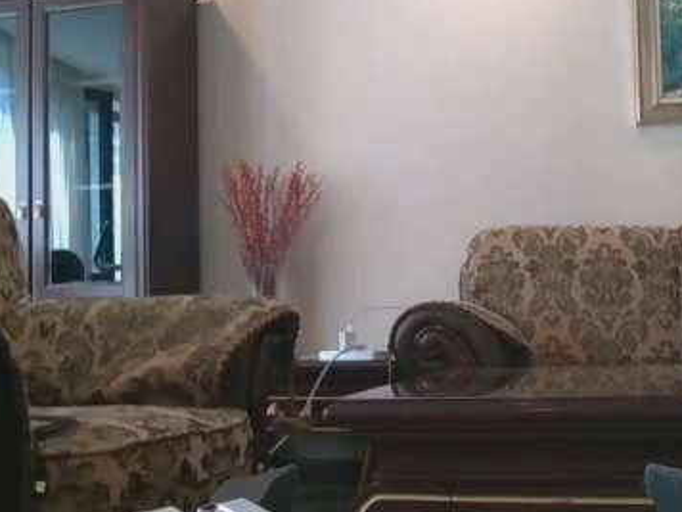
excess range of the spot at pixel (510, 12) relative to the table near (679, 415): 8 feet.
z offset the spot at pixel (181, 192) from the spot at pixel (154, 326): 5 feet.
the spot at pixel (510, 12)–the table near (679, 415) distance: 9 feet.
the spot at pixel (96, 447) distance to camera: 3 feet.
the spot at pixel (562, 79) depth estimate: 10 feet.
